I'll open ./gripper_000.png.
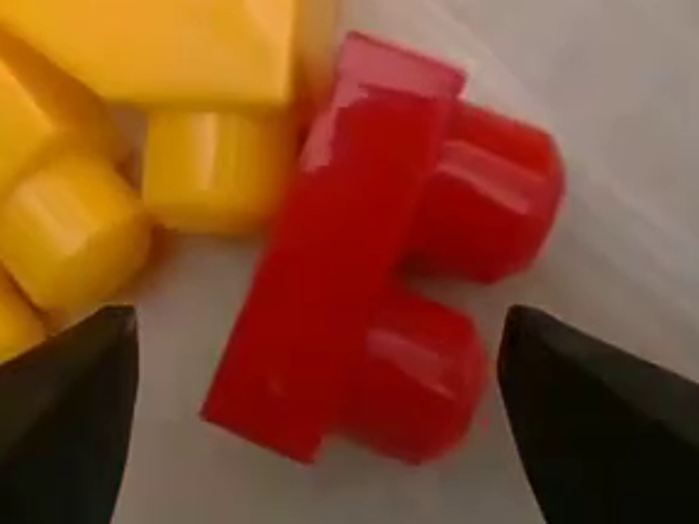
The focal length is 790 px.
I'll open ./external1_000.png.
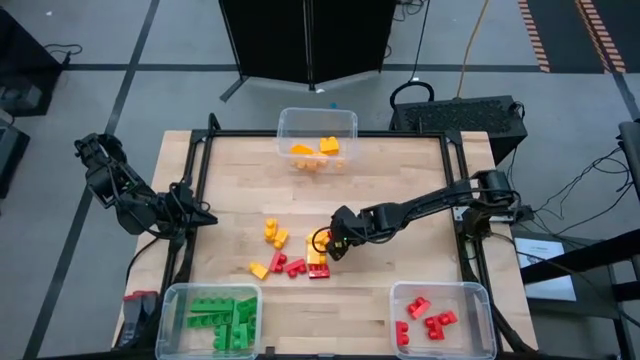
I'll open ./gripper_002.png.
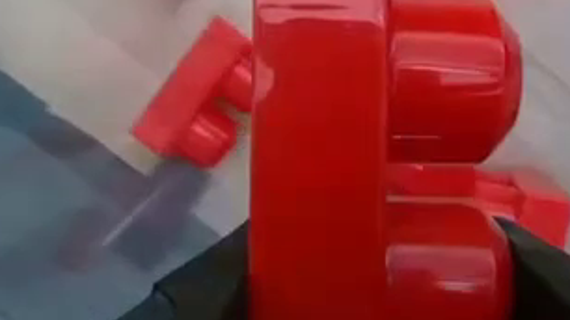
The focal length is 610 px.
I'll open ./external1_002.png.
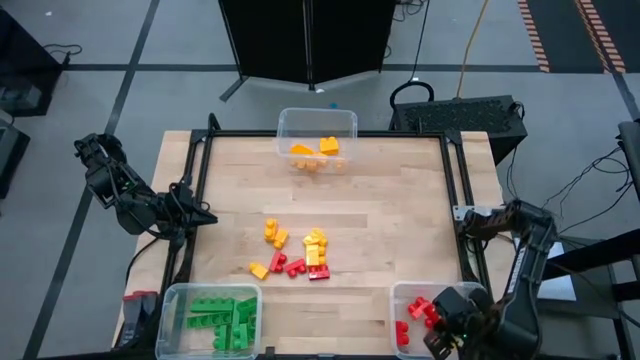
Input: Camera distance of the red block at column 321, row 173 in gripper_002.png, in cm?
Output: approximately 8.1 centimeters
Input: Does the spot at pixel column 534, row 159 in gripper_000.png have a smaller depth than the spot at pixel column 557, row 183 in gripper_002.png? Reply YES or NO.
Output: YES
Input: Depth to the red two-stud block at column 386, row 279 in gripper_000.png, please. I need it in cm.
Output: approximately 12.2 centimeters
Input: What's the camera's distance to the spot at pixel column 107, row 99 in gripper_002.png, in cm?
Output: approximately 30.0 centimeters
